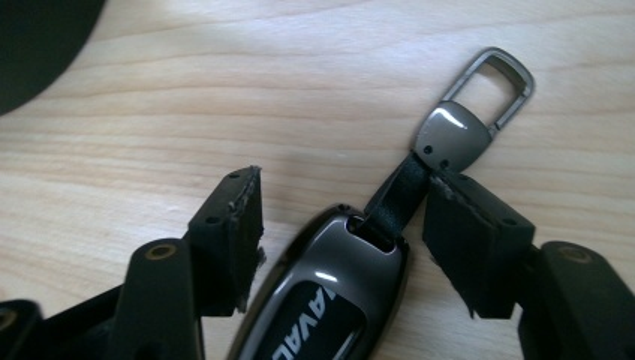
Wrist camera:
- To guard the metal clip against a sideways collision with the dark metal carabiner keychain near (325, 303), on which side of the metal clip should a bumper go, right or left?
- left
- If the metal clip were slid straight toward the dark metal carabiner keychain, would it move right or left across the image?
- left
